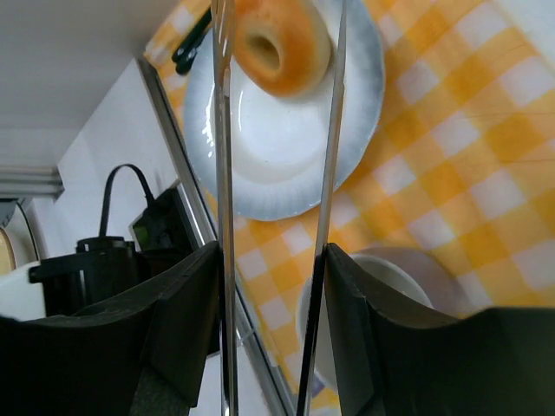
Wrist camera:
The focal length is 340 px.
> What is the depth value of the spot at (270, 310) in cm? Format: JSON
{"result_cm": 31.8}
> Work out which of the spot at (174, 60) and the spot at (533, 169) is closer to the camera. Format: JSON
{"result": "spot at (533, 169)"}
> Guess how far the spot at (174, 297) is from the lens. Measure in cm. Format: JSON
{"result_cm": 8.8}
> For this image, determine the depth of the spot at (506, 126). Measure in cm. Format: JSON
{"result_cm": 21.4}
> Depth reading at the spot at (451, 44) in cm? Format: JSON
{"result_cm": 23.2}
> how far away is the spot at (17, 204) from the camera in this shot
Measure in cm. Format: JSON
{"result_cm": 62.8}
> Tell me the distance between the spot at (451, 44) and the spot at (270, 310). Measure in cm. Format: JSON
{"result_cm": 26.0}
